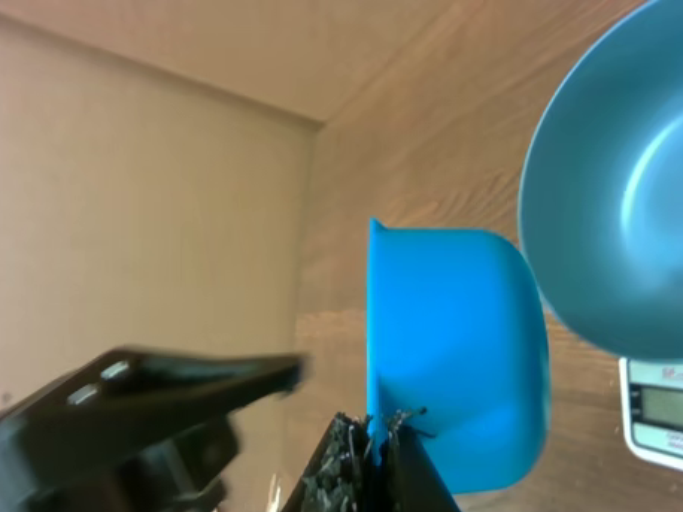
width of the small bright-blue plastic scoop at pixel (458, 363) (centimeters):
4.4
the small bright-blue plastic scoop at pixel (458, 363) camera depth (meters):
0.112
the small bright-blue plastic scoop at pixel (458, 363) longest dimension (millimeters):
70
